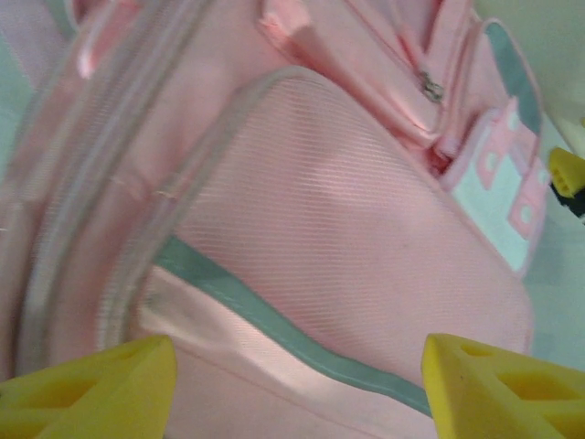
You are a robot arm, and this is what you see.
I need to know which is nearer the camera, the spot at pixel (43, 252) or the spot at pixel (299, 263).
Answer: In the depth comparison of the spot at pixel (43, 252) and the spot at pixel (299, 263), the closer one is the spot at pixel (43, 252).
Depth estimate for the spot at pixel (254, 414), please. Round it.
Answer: From the lens, the spot at pixel (254, 414) is about 5 inches away.
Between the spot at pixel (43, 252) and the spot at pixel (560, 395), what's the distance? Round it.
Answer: The estimated distance from the spot at pixel (560, 395) to the spot at pixel (43, 252) is 5 inches.
